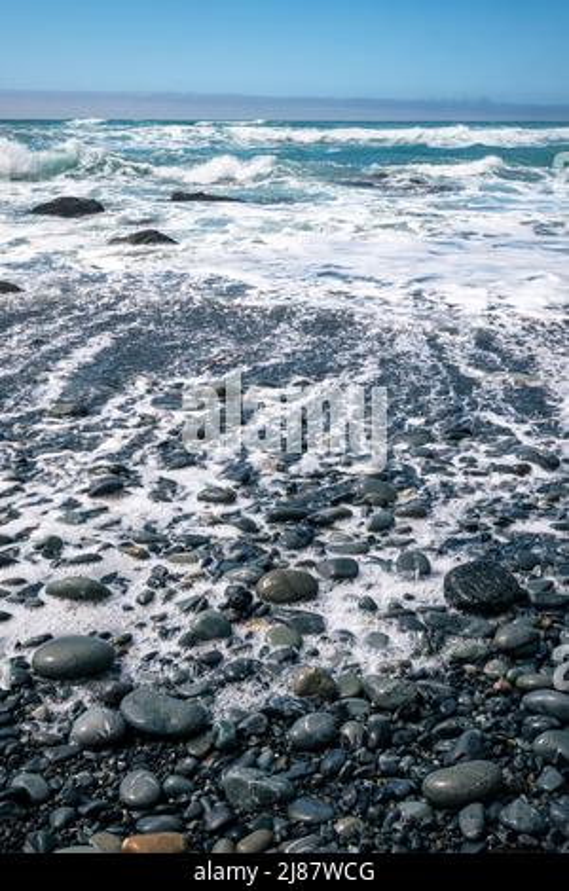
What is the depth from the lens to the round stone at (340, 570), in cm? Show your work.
Edges: (316, 569), (359, 569)
Real span parallel to the image plane ≈ 18.6 cm
Span in pixels = 359 - 316 = 43 px
Focal length ≈ 730 px
Distance = focal length × real span / span in pixels = 730 × 18.6 / 43 = 315.8 cm
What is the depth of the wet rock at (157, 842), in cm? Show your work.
Edges: (122, 843), (187, 843)
Real span parallel to the image plane ≈ 17.5 cm
Span in pixels = 187 - 122 = 65 px
Distance = focal length × real span / span in pixels = 730 × 17.5 / 65 = 196.5 cm
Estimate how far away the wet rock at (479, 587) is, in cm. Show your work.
Edges: (443, 591), (524, 591)
Real span parallel to the image plane ≈ 33.5 cm
Span in pixels = 524 - 443 = 81 px
Distance = focal length × real span / span in pixels = 730 × 33.5 / 81 = 301.9 cm
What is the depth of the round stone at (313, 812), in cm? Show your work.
Edges: (287, 809), (333, 812)
Real span parallel to the image plane ≈ 13.1 cm
Span in pixels = √((333 - 287)² + (812 - 809)²) = 46 px
Distance = focal length × real span / span in pixels = 730 × 13.1 / 46 = 207.9 cm
